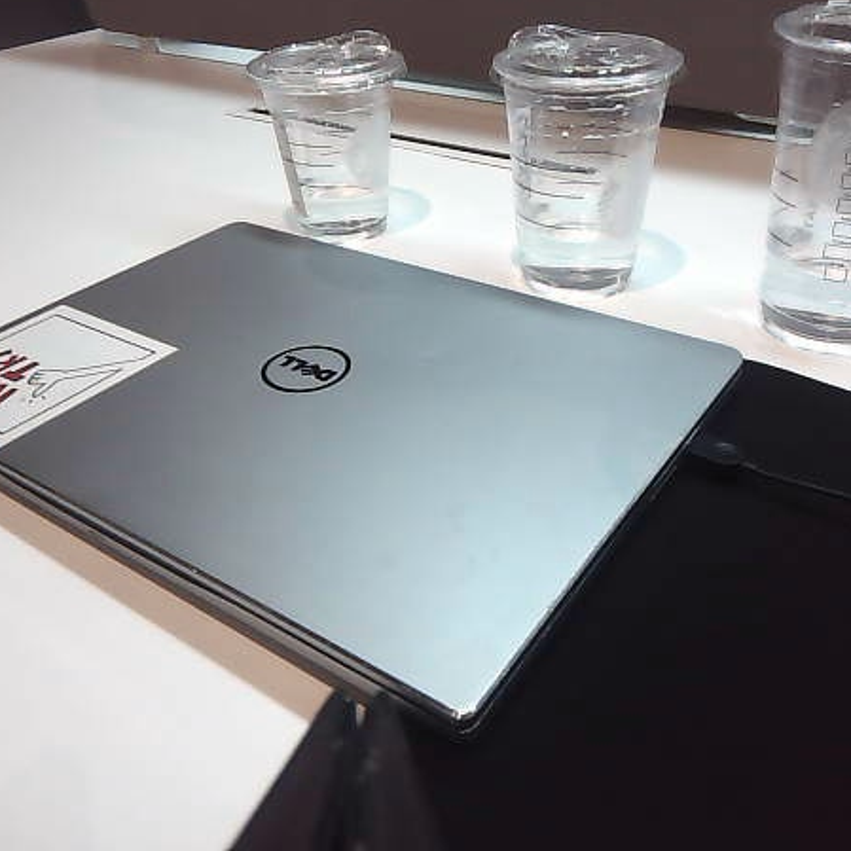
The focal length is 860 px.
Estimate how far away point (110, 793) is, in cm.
23.7
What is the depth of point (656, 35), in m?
0.70
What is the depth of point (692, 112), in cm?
72.0
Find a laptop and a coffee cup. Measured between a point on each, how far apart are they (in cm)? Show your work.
Laptop: pixel (342, 434), depth ≈ 33.9 cm
Coffee cup: pixel (330, 131), depth ≈ 51.2 cm
Difference in the image plane ≈ 17.4 cm
Depth difference = 51.2 - 33.9 = 17.3 cm
Total distance = √(difference in the image plane² + depth difference²) = √(17.4² + 17.3²) = 24.5 cm
